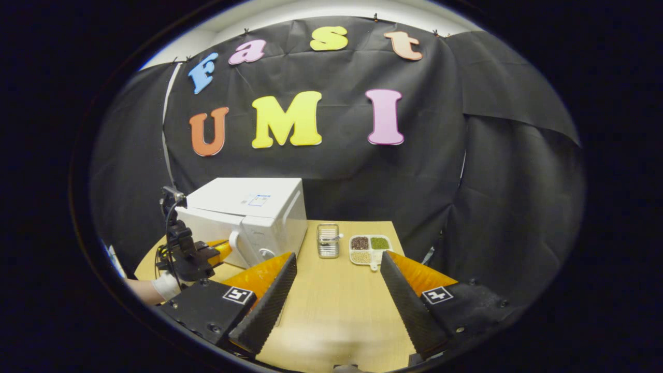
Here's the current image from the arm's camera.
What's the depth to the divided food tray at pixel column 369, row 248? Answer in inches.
~21.8 in
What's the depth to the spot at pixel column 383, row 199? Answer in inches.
~31.5 in
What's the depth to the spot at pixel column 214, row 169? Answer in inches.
~30.7 in
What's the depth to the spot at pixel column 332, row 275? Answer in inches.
~17.8 in
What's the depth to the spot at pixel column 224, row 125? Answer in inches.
~27.4 in
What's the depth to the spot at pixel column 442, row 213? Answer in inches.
~31.8 in
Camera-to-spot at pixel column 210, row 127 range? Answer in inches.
~26.8 in
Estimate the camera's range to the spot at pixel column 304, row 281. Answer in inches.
~16.9 in
